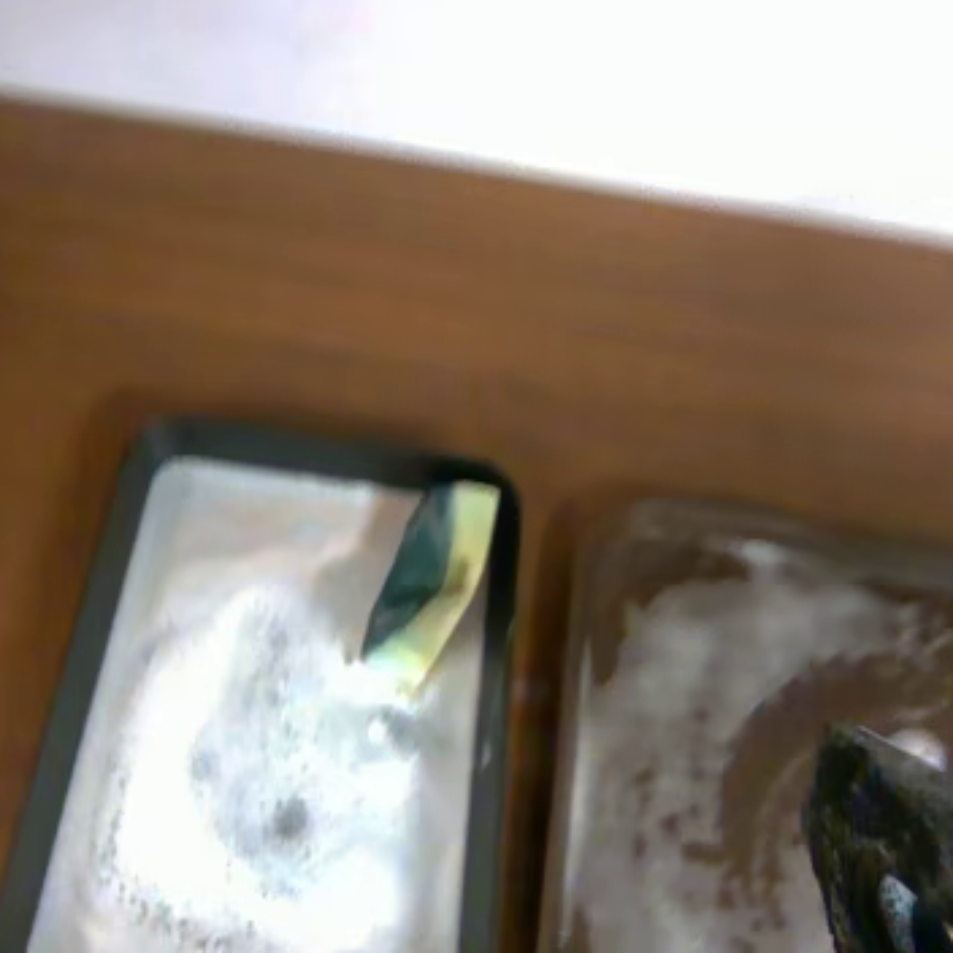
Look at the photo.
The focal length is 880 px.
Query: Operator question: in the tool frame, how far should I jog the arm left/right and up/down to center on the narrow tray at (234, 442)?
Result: Left: 0.072 meters, then down: 0.109 meters.
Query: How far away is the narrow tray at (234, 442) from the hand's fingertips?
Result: Roughly 0.352 meters.
